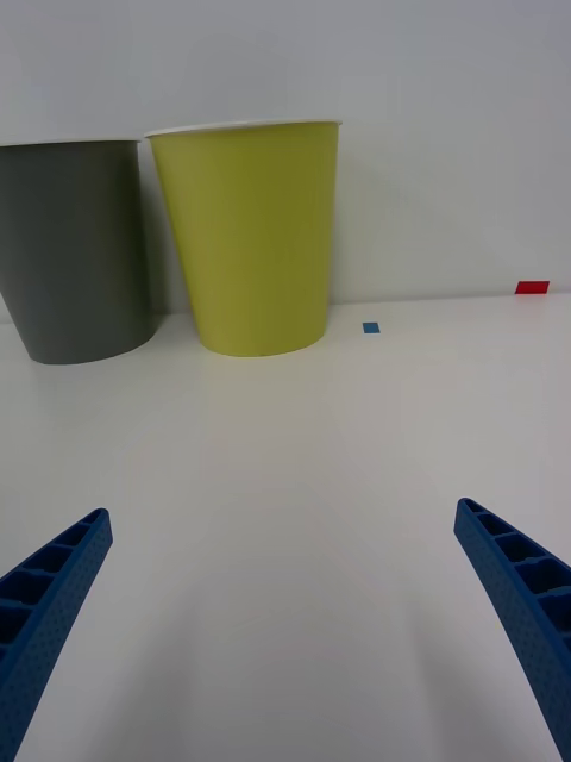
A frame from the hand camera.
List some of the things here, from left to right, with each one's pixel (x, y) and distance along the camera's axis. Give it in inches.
dark gray paper cup: [74, 280]; 19.6 in
yellow-green paper cup: [250, 205]; 17.4 in

